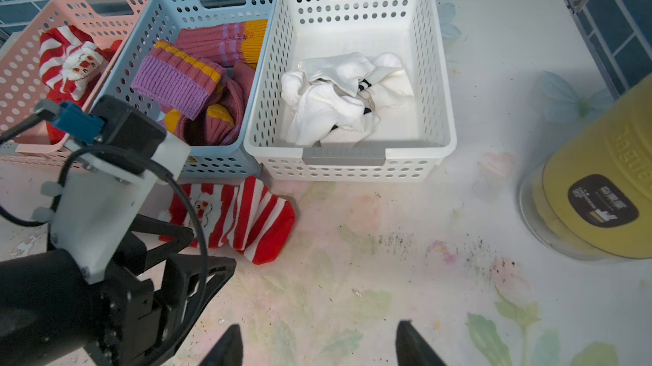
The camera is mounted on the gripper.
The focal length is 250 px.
- Relative to the hand, does the white basket at [447, 112] fall on the left or right?
= right
- To aim straight at the white basket at [447, 112], how far up or down in the gripper's frame should the gripper travel (m)? Just the number. Count down as positive.
= -0.039
- how far is the blue basket at [218, 166] away from the gripper tips
Give it in m. Just the number.
= 0.260
- Need depth of the white basket at [447, 112] from the camera. Give it in m. Just the number.
= 0.250
